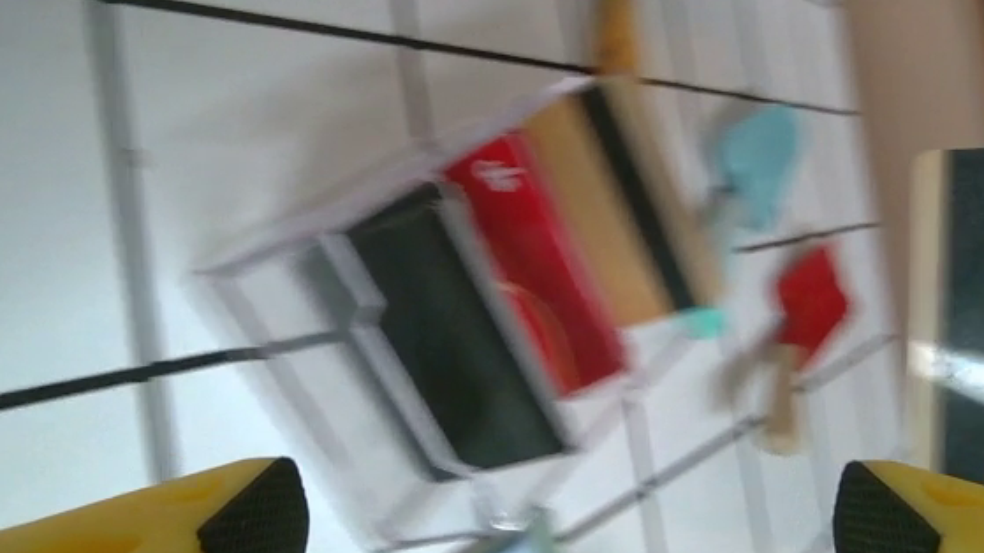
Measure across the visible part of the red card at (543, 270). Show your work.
Real size ≈ 8.5 cm
Endpoints: (478, 147), (601, 379)
Size in the image = √((601 − 478)² + (379 − 147)²) = 263 px
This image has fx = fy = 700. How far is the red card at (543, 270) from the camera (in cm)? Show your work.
Distance = focal length × real size ÷ size in the image = 700 × 8.5 ÷ 263 = 22.6 cm
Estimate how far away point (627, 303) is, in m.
0.245
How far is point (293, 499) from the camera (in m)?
0.091
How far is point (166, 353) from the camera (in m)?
0.182
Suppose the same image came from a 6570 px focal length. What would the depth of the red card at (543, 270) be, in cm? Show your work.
Distance = focal length × real size ÷ size in the image = 6570 × 8.5 ÷ 263 = 212.3 cm
